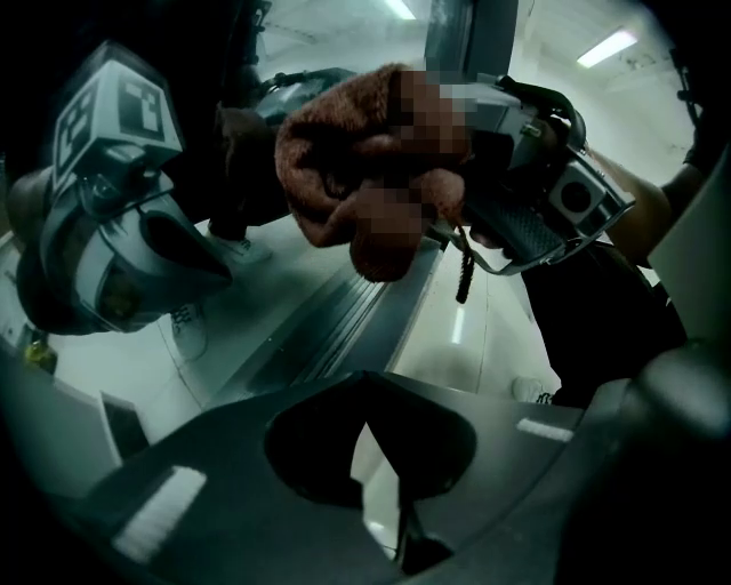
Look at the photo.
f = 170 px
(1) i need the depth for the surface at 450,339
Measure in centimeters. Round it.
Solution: 45 centimeters.
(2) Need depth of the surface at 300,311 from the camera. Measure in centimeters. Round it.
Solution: 29 centimeters.
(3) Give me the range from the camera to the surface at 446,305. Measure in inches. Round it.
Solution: 21 inches.
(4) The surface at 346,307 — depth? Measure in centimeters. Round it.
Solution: 31 centimeters.
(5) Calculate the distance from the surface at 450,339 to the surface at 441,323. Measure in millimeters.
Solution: 55 millimeters.
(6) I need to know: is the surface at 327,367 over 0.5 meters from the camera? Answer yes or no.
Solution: No.
